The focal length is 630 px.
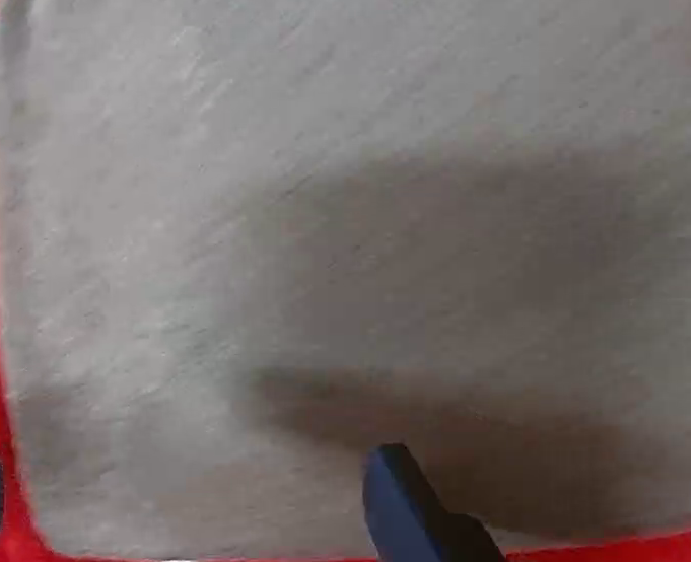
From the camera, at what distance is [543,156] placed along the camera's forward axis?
5.51 inches

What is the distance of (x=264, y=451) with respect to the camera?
0.178 m

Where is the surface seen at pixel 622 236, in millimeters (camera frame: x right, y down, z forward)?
(64, -10, 134)

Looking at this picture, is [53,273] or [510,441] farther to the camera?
[53,273]

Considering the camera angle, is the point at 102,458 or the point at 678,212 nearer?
the point at 678,212

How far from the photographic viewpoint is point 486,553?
8.9 cm

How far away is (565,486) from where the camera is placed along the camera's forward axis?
0.140 m

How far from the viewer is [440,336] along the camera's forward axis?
0.155 metres

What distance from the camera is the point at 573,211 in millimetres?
138

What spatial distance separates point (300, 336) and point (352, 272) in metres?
0.024

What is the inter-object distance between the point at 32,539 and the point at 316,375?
0.227 metres

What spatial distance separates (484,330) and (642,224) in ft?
0.151

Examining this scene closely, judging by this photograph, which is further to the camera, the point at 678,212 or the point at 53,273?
the point at 53,273

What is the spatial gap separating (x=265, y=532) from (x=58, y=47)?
180mm

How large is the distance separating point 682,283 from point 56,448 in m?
0.207

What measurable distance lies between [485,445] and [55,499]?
16.0cm

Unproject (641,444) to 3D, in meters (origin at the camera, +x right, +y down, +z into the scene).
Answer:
(0.071, 0.036, 0.131)

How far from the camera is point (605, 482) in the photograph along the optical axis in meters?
0.135

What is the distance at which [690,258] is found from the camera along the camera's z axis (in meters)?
0.126

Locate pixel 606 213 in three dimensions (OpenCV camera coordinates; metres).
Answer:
(0.061, -0.015, 0.135)

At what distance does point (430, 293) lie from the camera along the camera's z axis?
156mm
